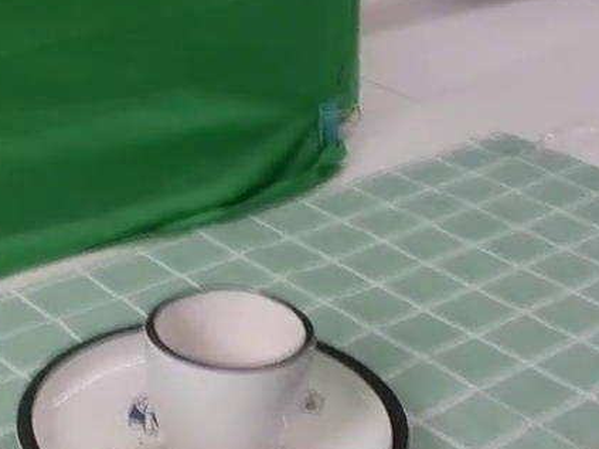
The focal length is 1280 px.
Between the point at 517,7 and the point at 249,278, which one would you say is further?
the point at 517,7

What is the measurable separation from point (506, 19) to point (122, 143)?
2.243 ft

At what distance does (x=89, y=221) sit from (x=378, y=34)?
56.4 centimetres

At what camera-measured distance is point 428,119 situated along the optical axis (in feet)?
3.60

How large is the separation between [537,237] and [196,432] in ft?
1.28

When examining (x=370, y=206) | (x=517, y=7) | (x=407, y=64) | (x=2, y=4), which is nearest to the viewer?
(x=2, y=4)

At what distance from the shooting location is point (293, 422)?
65.5 centimetres

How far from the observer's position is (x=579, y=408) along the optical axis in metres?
0.71

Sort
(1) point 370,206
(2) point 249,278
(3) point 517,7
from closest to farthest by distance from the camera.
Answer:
1. (2) point 249,278
2. (1) point 370,206
3. (3) point 517,7

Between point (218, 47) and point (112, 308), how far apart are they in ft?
0.66

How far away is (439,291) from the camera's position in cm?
81.6

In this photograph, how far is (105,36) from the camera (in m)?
0.79

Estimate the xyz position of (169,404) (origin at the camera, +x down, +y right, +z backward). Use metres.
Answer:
(0.082, -0.059, -0.579)

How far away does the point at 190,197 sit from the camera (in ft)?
2.88

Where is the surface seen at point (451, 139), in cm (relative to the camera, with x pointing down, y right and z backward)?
(-7.0, 12.4, -106.1)

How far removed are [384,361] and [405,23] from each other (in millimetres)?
682

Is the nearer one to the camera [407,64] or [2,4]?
[2,4]

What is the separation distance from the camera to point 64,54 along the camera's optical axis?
0.77 m

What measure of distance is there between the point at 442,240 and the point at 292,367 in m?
0.34

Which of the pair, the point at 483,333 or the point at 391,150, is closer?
the point at 483,333

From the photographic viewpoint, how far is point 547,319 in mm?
793

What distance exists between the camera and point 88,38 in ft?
2.55

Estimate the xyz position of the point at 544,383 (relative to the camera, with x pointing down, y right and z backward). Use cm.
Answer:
(8.9, 13.8, -72.8)
